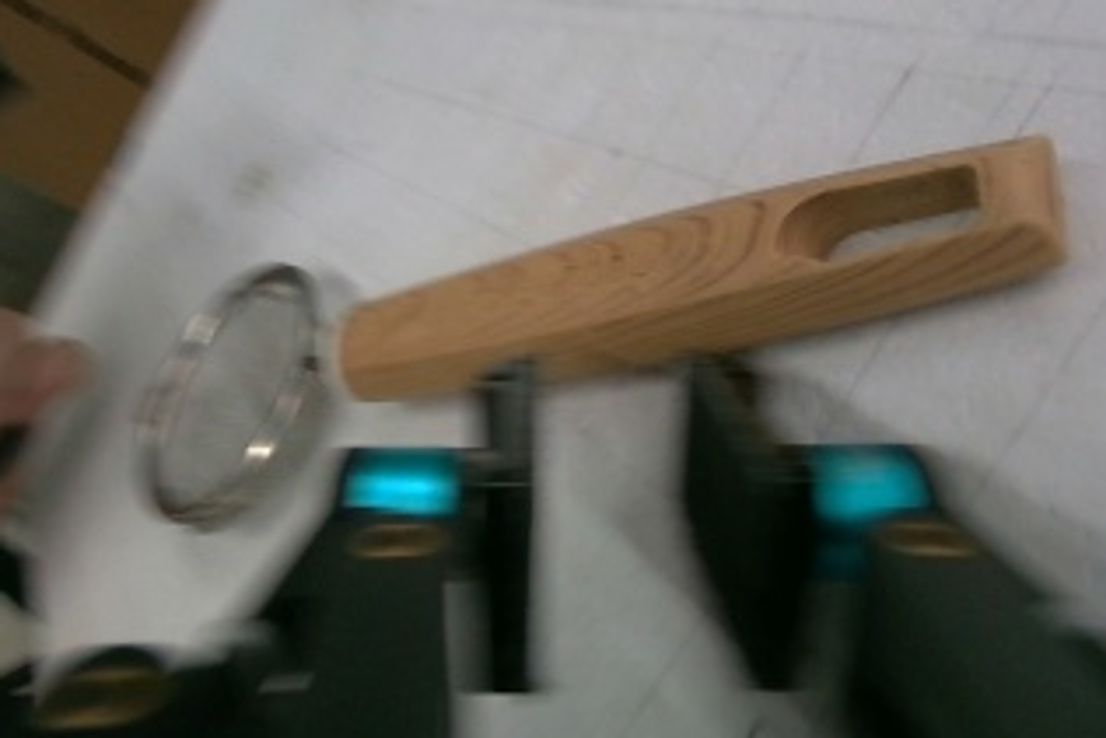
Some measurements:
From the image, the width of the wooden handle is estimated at 20 mm.
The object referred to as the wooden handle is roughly 116 mm long.
